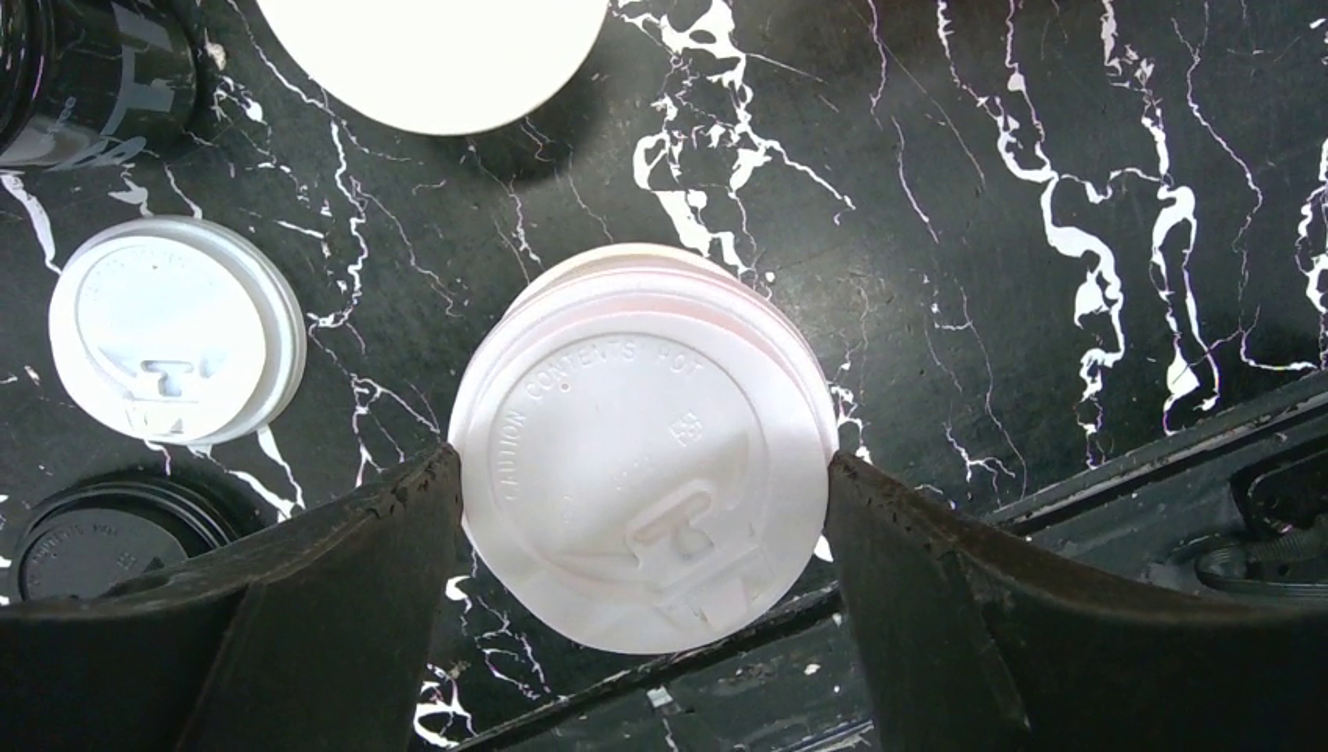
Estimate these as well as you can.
proximity winner the black lid located at (118, 528) vs the round white plastic lid located at (638, 434)	The round white plastic lid
point-to-point distance the round white plastic lid located at (638, 434)–the black lid located at (118, 528)	10in
the round white plastic lid located at (638, 434) grip opening	3in
